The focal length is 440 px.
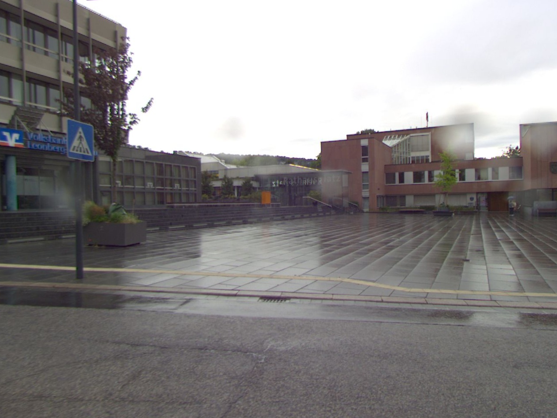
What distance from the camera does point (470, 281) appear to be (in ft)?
29.2

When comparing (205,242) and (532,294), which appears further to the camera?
(205,242)

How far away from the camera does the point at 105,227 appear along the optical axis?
13.9 meters

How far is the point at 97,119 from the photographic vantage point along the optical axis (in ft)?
48.5

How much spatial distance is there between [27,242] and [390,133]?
65884 millimetres

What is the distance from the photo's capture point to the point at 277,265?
1066 centimetres

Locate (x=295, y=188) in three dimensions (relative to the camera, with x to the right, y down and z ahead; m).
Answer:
(2.04, -2.30, 52.16)

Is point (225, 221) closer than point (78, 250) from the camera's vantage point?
No

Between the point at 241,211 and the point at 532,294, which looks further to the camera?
the point at 241,211

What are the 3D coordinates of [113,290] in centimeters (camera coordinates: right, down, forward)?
(-301, 143, 802)

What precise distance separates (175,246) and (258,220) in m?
15.2

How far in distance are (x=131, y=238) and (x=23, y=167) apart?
1310cm

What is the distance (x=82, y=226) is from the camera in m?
13.9

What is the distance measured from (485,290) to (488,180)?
54.8m

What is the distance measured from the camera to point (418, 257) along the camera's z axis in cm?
1233

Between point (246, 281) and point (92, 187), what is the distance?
2081cm

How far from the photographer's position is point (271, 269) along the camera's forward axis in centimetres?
1015

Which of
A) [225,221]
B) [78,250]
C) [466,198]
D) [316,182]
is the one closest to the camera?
[78,250]

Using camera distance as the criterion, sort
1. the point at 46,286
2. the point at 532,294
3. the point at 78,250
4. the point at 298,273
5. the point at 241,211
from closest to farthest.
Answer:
1. the point at 532,294
2. the point at 46,286
3. the point at 298,273
4. the point at 78,250
5. the point at 241,211

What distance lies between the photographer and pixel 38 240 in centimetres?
1511

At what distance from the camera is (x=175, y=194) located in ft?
110

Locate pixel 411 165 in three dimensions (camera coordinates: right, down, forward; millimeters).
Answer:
(18657, -5862, 61302)

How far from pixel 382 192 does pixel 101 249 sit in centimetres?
5105
